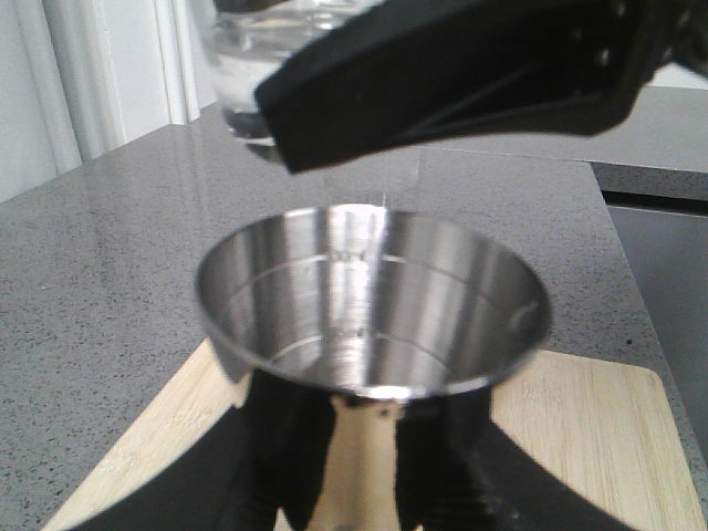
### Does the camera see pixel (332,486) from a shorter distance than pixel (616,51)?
Yes

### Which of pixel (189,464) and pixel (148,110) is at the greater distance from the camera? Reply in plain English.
Comparing how far pixel (189,464) and pixel (148,110) are from the camera, the farther is pixel (148,110).

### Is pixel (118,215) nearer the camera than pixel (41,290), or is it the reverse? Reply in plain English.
Between pixel (41,290) and pixel (118,215), the nearer to the camera turns out to be pixel (41,290).

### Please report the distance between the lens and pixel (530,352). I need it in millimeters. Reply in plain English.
The range from the camera to pixel (530,352) is 86 millimetres.

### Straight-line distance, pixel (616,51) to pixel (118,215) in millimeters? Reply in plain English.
A straight line from pixel (616,51) to pixel (118,215) would be 548 millimetres long.

